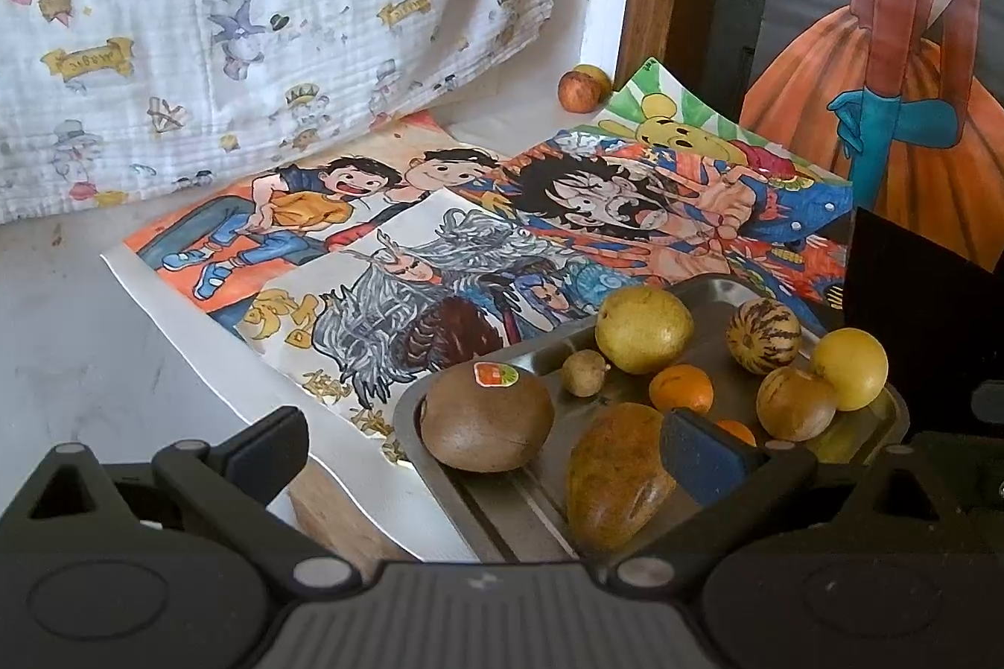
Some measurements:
Operator: If the camera rolled a half turn around its lens axis, which side of the image would the yellow fruit at <845, 357> be on, right or left?
Robot: left
Operator: For the longest reach from an image edge to the striped fruit at <763, 331>, should the arm enter from the left or right edge?
Robot: left
Operator: If the column index for the brown oval fruit at <485, 414> were accidentally copied from the striped fruit at <763, 331>, would it be too small or too large, with columns numbered left to right?
Robot: too large
Operator: If you trim the photo inward from its left edge, which gets cut off first, the yellow fruit at <845, 357> or the brown oval fruit at <485, 414>?
Robot: the brown oval fruit
